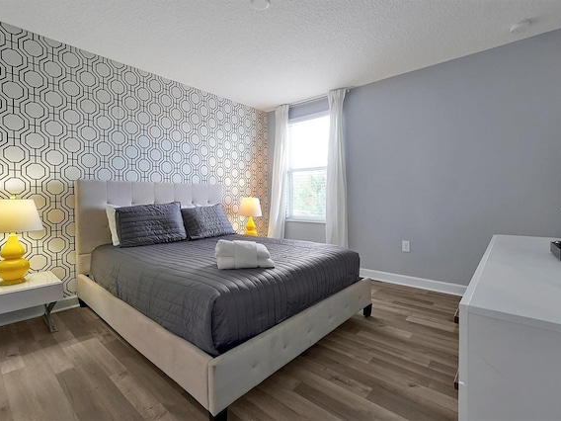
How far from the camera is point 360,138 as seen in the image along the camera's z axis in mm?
3598

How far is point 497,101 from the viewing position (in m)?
2.70

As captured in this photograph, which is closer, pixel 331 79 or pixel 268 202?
pixel 331 79

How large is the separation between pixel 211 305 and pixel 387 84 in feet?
10.8

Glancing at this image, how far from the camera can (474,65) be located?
9.20 feet

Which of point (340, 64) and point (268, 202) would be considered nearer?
point (340, 64)

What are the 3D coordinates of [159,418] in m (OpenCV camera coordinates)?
(-0.58, 1.00, 1.32)

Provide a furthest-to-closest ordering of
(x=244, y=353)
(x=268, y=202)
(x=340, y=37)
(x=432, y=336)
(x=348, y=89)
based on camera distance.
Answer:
(x=268, y=202)
(x=348, y=89)
(x=340, y=37)
(x=432, y=336)
(x=244, y=353)

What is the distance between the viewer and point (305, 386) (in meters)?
1.55

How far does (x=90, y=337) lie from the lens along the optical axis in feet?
6.82

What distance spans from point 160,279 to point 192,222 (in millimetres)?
1385

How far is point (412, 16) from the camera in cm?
220

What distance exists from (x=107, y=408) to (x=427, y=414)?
5.20ft

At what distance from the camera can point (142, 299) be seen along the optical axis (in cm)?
173

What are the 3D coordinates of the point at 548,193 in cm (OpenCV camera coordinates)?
(242, -16, 250)

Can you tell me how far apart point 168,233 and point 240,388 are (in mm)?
1793

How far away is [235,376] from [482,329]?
3.48 feet

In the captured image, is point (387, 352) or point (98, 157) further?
point (98, 157)

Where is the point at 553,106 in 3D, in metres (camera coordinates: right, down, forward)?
(2.42, -0.92, 2.46)

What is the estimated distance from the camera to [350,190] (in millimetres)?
3723

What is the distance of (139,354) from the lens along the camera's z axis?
1.85 m

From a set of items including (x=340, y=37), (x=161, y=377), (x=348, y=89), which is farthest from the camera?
(x=348, y=89)

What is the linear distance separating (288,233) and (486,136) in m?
2.77
